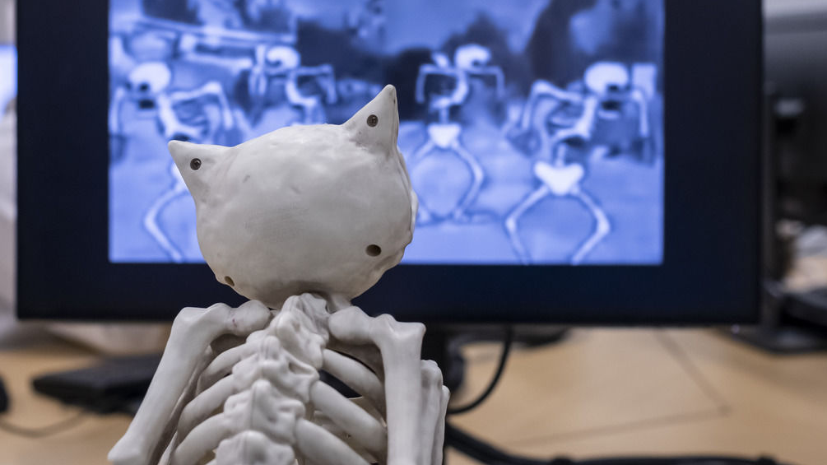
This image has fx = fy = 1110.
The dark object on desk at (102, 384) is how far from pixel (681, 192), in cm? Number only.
70
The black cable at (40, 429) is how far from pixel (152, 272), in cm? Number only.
32
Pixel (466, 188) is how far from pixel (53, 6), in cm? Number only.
44
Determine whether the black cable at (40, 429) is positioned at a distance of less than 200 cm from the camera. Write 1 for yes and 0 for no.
1
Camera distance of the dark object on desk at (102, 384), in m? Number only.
1.31
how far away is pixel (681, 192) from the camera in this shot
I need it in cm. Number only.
107
